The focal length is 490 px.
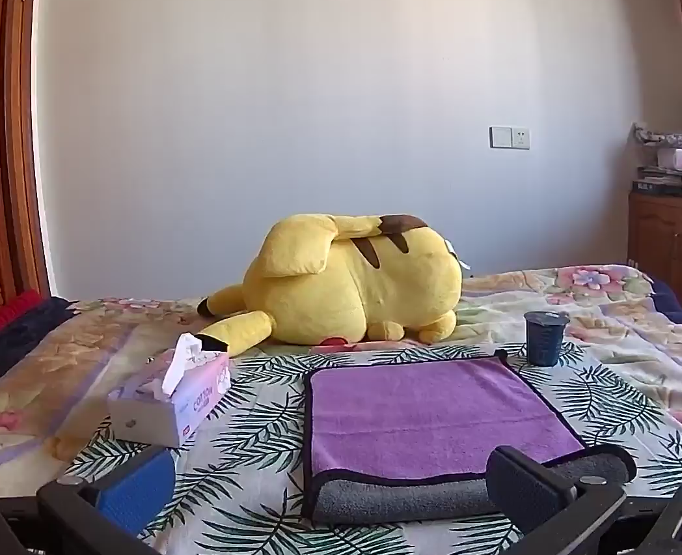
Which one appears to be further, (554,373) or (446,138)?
(446,138)

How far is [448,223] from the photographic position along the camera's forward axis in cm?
187.3

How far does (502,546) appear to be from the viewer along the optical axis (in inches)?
11.85

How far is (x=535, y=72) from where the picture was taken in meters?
1.76

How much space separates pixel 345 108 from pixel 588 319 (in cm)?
122.9

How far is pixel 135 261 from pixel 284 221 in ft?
4.11

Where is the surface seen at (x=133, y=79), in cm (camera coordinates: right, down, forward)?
(-81.2, -81.0, 169.8)

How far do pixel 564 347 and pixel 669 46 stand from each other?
199.2 centimetres

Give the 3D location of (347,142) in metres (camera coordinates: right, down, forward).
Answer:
(0.024, -0.515, 1.796)

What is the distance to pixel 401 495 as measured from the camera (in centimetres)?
36.0

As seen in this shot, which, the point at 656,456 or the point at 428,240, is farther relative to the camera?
the point at 428,240

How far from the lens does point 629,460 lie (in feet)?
1.16

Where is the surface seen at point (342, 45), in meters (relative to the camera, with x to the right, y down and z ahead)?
(0.008, -0.897, 1.716)

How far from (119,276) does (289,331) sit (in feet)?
4.43

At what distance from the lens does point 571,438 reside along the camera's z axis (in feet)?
1.47

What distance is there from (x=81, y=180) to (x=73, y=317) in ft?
3.66

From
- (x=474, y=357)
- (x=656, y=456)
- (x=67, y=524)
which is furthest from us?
(x=474, y=357)

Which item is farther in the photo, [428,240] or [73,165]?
[73,165]

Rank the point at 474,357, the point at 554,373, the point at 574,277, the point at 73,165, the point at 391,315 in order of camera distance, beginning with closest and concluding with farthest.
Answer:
the point at 554,373 < the point at 474,357 < the point at 391,315 < the point at 574,277 < the point at 73,165

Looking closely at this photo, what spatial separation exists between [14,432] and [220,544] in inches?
14.00

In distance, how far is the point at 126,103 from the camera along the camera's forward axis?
5.628 ft

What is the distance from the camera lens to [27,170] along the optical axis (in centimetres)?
165.2

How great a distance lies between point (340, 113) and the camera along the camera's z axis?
1773 millimetres
